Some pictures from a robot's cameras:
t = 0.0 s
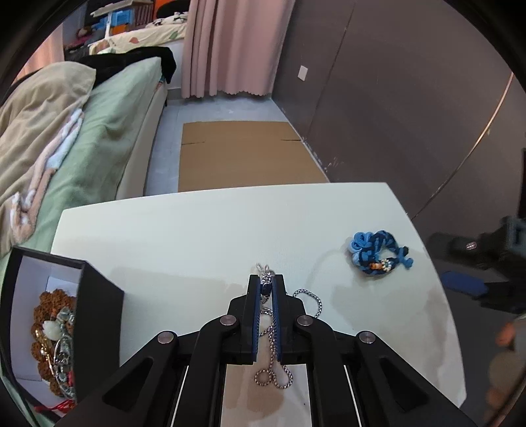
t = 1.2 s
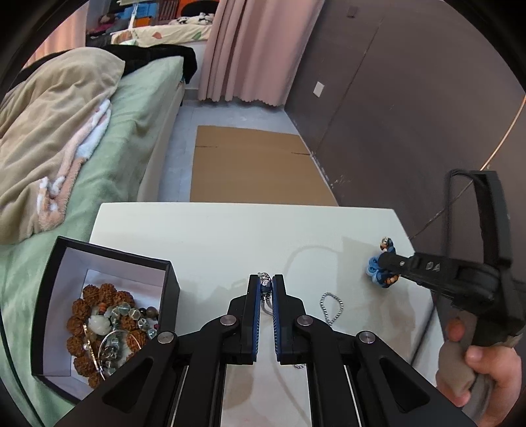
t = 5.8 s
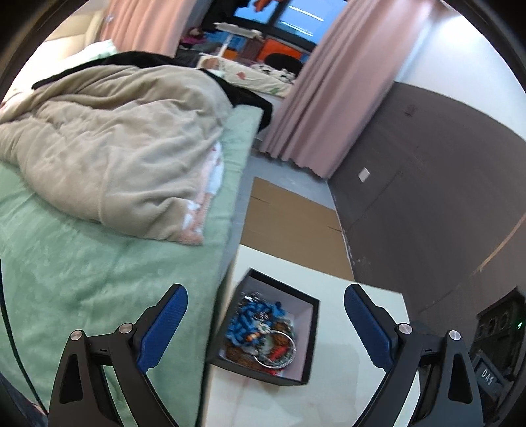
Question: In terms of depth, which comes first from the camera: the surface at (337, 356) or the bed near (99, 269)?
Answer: the bed near (99, 269)

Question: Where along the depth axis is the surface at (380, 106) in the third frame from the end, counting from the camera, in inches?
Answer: 21.7 inches

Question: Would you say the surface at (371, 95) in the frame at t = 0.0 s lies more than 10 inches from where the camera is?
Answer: yep

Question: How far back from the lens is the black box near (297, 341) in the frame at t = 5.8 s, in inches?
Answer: 9.4 inches

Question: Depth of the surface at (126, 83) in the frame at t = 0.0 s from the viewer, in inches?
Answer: 16.1 inches

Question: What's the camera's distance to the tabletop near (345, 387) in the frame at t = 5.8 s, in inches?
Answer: 8.9 inches

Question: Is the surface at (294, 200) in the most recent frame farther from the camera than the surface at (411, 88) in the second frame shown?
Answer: yep

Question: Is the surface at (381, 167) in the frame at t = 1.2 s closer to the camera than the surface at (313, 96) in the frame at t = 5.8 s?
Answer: yep

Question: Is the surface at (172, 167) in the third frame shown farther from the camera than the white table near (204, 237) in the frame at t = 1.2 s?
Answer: yep

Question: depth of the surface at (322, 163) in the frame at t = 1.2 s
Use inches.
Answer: 43.1 inches

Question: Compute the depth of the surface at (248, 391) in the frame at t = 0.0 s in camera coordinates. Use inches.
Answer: 4.3 inches

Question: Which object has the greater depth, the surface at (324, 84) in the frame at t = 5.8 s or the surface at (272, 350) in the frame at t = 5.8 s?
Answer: the surface at (324, 84) in the frame at t = 5.8 s

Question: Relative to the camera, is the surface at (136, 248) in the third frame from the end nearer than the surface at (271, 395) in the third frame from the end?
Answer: nope

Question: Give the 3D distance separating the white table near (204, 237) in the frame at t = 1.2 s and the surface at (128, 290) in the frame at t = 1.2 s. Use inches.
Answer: 3.7 inches

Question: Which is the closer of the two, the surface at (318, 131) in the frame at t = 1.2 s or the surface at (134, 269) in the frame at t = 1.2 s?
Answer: the surface at (134, 269) in the frame at t = 1.2 s

